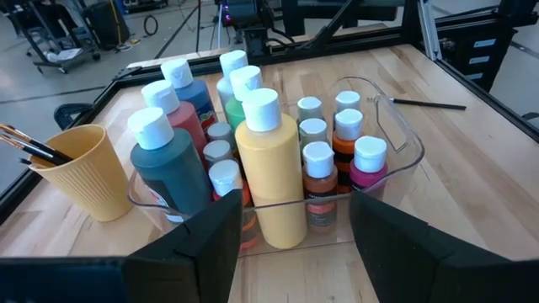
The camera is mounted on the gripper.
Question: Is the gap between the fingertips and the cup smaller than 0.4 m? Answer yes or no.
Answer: yes

